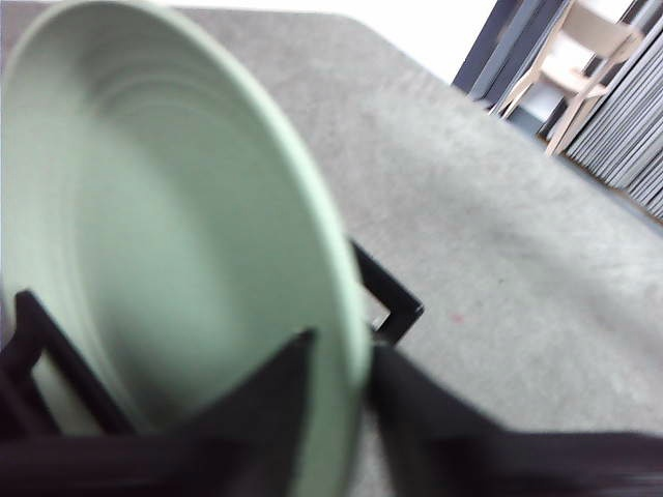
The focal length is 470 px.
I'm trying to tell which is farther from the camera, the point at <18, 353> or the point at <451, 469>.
point at <18, 353>
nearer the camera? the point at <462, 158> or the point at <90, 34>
point at <90, 34>
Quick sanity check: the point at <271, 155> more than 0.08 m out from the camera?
yep
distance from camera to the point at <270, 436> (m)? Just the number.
0.090
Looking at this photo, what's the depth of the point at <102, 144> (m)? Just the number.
0.187
